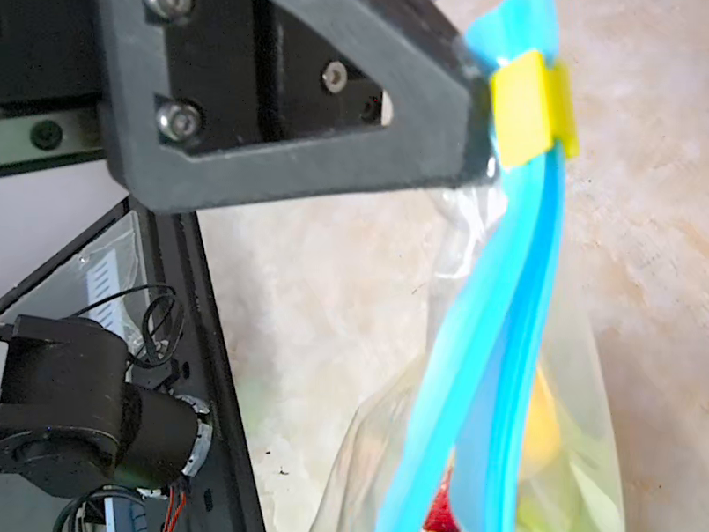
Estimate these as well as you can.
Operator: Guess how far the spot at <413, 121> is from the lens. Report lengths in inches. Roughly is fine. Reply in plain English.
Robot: Somewhere near 4 inches.
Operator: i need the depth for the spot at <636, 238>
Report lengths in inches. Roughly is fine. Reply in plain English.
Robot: 14 inches from the camera.
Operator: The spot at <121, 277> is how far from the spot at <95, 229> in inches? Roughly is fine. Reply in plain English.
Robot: Around 4 inches, point to point.
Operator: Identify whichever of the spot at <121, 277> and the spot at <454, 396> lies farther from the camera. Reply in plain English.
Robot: The spot at <121, 277> is the more distant one.
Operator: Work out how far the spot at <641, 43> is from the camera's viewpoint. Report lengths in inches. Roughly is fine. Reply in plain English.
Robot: It's roughly 16 inches from the lens.
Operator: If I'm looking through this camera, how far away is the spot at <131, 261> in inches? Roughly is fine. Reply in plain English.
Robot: The camera is 26 inches from the spot at <131, 261>.
